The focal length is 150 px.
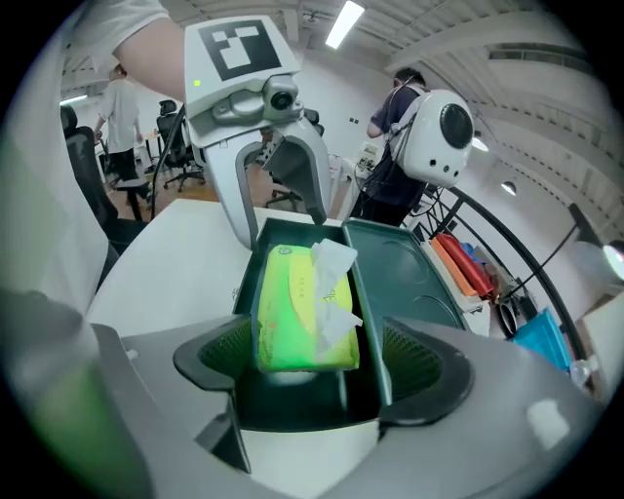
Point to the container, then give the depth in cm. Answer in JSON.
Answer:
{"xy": [367, 321], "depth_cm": 12.5}

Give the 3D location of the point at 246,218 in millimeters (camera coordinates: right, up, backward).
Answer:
(-54, 22, -112)

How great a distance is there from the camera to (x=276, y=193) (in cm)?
188.6

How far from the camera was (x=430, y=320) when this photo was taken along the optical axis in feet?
0.424

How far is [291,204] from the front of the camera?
183.8 cm

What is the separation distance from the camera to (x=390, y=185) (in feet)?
2.201

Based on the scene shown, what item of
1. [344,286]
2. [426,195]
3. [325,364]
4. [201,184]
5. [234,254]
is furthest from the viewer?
[201,184]

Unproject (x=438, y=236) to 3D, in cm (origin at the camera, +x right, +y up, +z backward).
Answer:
(34.2, 2.8, -33.2)

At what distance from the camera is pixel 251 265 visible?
0.547ft

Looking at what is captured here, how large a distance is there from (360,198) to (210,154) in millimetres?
943

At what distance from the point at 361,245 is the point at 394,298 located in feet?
0.279

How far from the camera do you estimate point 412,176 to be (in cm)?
53.2

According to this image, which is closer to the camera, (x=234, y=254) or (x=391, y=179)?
(x=234, y=254)

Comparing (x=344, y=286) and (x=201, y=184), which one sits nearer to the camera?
(x=344, y=286)

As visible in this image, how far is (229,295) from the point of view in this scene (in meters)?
0.178

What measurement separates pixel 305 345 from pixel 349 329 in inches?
1.39

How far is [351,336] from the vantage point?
0.360 feet

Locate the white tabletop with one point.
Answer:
(165, 253)

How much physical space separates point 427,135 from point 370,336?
67.7cm
